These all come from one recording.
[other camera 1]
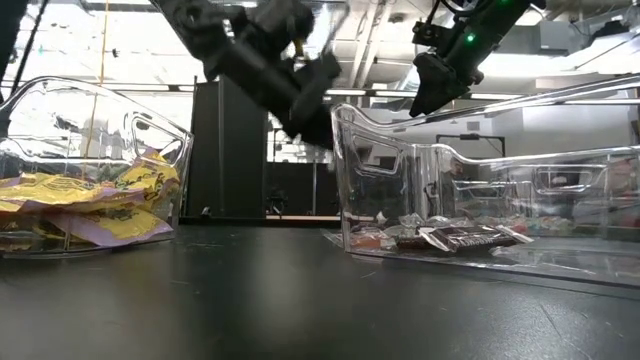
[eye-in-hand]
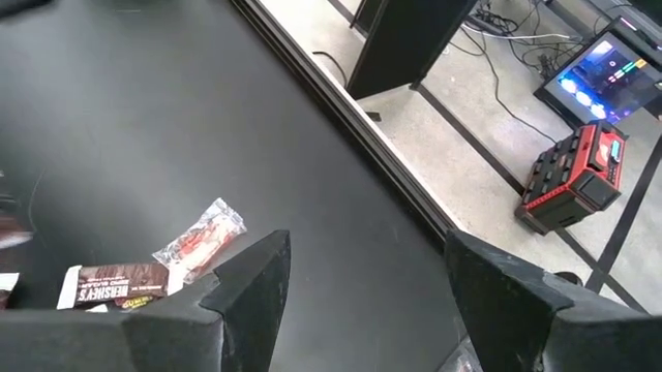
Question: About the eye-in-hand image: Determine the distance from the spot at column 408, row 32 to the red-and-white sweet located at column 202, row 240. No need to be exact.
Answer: 135 centimeters

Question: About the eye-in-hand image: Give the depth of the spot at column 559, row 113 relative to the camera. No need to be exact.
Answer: 225 centimeters

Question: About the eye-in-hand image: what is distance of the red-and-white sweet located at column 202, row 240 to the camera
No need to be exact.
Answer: 28 centimeters

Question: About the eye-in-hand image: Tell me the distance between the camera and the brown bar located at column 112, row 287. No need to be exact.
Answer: 24 centimeters

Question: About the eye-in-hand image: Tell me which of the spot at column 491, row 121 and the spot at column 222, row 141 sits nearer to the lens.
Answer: the spot at column 222, row 141

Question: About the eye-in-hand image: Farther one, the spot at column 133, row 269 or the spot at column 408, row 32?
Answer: the spot at column 408, row 32

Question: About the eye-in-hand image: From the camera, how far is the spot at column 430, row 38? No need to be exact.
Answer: 151 centimeters

